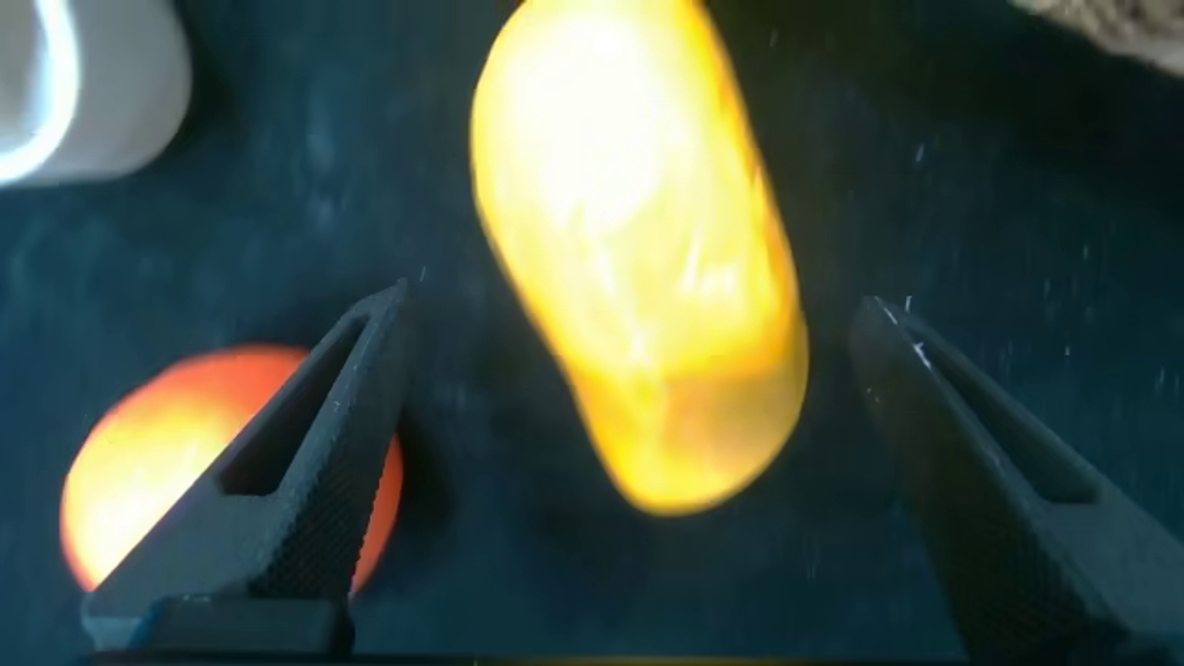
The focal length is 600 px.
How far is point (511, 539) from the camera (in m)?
0.19
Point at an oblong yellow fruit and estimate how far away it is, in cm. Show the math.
Position in the image: (637, 241)
Endpoints: (515, 286), (774, 205)
Size in pixels = sqrt((774 - 515)^2 + (286 - 205)^2) = 271 px
Actual size: about 5.4 cm
Distance = focal length * actual size / size in pixels = 600 * 5.4 / 271 = 12.0 cm
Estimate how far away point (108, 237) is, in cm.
16.0
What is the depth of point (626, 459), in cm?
13.4
